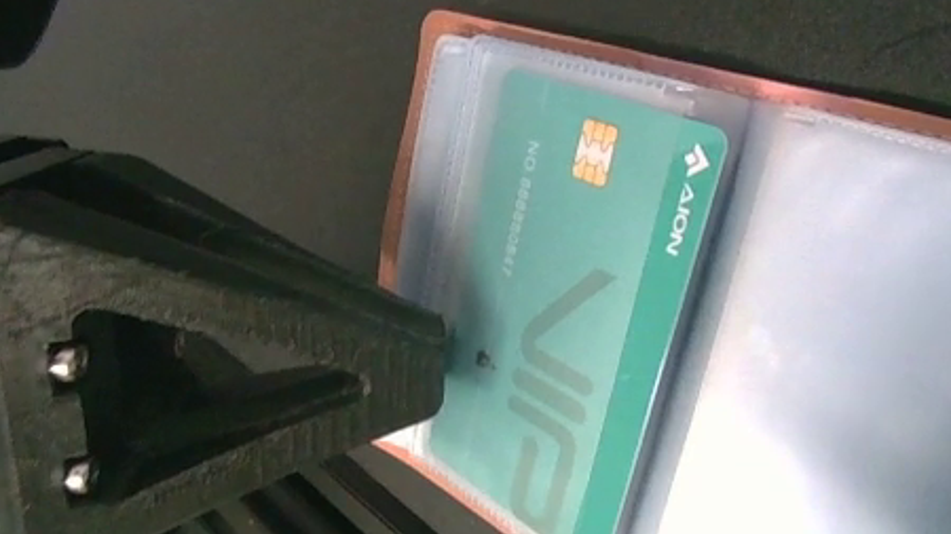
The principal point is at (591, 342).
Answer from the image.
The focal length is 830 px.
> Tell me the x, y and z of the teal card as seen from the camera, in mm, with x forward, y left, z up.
(149, -1, 29)
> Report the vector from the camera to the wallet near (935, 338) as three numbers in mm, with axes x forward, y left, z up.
(113, -47, 1)
